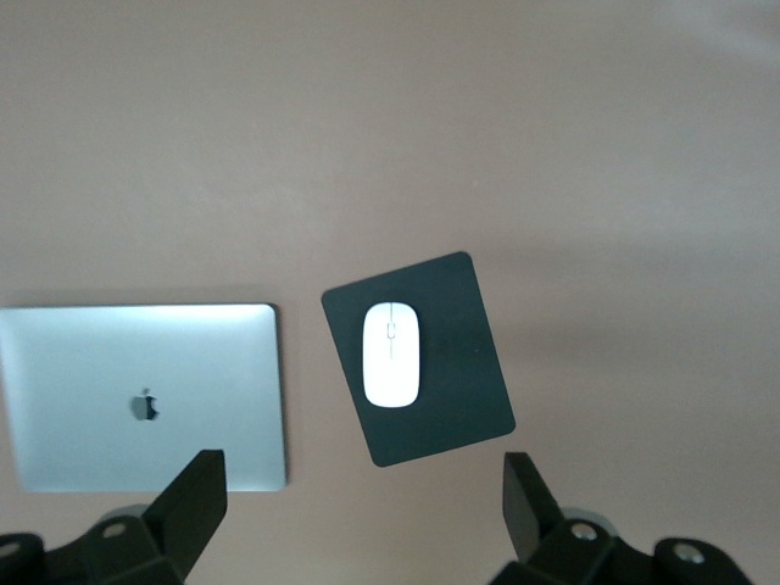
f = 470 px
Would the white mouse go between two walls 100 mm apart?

Yes.

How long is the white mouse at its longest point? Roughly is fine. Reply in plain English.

The longest measurement of the white mouse is around 112 mm.

